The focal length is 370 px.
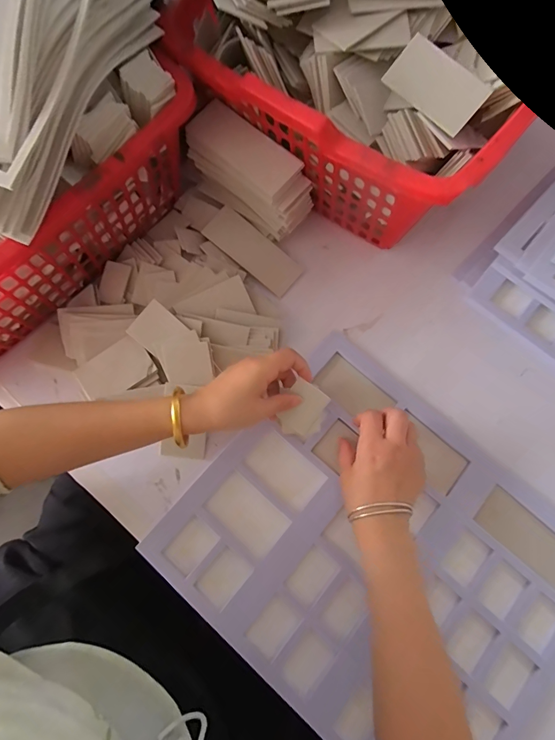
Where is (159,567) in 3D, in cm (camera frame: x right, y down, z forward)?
(-13.1, 21.8, 40.5)

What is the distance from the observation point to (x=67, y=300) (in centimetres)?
47.3

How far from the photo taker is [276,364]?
38.1 centimetres

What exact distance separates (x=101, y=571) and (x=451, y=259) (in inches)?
24.03

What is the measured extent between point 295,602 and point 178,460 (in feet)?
0.676

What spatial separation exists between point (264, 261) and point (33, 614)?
0.504 metres

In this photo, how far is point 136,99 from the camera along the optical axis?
35.9cm

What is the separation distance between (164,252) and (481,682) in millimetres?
617

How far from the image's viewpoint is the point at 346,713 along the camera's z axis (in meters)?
0.379

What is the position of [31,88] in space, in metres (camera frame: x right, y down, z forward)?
(-0.190, -0.217, 0.283)

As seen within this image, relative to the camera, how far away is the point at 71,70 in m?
0.298

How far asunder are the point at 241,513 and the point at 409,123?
468mm

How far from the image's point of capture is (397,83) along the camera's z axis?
0.388 meters

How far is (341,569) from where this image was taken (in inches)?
16.14

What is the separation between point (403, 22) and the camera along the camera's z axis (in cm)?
38.5

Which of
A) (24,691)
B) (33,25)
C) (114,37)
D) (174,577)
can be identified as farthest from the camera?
(174,577)

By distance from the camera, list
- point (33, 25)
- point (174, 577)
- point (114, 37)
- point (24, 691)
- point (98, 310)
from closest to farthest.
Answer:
point (24, 691) < point (33, 25) < point (114, 37) < point (174, 577) < point (98, 310)

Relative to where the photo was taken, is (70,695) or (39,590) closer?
(70,695)

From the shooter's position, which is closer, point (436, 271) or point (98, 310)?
point (98, 310)

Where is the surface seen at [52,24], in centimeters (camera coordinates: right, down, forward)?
(-17.7, -27.2, 28.9)

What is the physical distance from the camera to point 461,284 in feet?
1.607

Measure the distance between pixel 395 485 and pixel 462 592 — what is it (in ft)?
0.570

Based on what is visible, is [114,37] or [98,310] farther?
[98,310]
